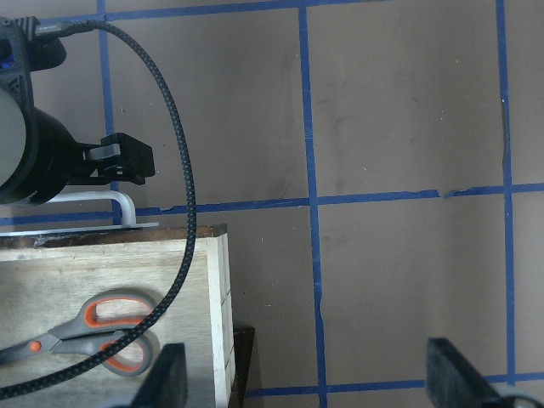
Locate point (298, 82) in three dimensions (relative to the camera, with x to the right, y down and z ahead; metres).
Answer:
(0.031, -0.148, 0.477)

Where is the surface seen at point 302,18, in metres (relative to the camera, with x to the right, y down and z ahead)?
(0.035, -0.224, 0.472)

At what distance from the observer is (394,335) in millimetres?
496

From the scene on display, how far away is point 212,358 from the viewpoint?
37.4 centimetres

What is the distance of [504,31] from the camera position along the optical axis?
0.470 metres

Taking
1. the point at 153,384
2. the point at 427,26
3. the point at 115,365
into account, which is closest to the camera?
the point at 153,384

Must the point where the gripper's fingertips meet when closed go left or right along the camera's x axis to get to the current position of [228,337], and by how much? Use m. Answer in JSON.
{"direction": "left", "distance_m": 0.052}

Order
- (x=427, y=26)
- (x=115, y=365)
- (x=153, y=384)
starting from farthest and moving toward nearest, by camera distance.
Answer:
1. (x=427, y=26)
2. (x=115, y=365)
3. (x=153, y=384)

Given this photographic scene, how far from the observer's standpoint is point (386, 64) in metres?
0.474

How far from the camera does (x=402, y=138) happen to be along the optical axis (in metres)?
0.480

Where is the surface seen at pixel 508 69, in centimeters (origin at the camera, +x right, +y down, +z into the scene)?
(28.3, -16.4, 47.2)

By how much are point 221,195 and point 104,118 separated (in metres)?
0.172

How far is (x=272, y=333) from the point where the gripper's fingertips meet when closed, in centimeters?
35.3

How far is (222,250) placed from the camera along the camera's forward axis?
1.120 ft

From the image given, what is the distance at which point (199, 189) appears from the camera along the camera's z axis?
0.487 m

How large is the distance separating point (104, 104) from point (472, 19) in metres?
0.454

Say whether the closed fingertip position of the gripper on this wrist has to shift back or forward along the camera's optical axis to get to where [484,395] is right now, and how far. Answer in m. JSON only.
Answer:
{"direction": "back", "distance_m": 0.051}

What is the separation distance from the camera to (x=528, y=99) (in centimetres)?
47.4

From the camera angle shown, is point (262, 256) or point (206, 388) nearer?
point (206, 388)

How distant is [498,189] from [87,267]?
47.2cm

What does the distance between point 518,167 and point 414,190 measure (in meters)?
0.129

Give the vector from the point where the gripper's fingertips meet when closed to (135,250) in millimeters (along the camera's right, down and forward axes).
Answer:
(-122, -22, 154)

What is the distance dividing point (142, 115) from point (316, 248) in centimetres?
27.0

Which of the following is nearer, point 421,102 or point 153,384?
point 153,384

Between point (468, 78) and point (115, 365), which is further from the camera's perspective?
point (468, 78)

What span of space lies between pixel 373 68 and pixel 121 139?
0.309 metres

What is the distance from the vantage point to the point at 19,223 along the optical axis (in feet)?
1.617
